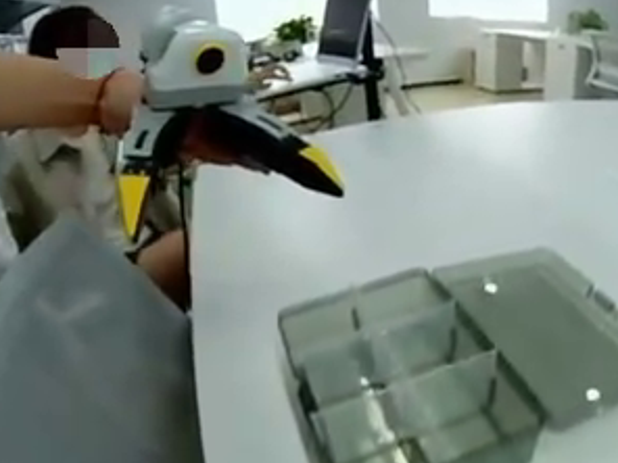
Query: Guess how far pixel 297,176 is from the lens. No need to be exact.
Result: Roughly 35 cm.
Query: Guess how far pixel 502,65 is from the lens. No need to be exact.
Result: Roughly 429 cm.
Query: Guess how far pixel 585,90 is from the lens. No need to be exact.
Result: Roughly 319 cm.
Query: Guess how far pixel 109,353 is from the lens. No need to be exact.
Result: Roughly 31 cm.
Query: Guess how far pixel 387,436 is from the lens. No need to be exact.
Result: Roughly 24 cm.
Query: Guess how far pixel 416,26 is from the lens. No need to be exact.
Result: Roughly 463 cm.
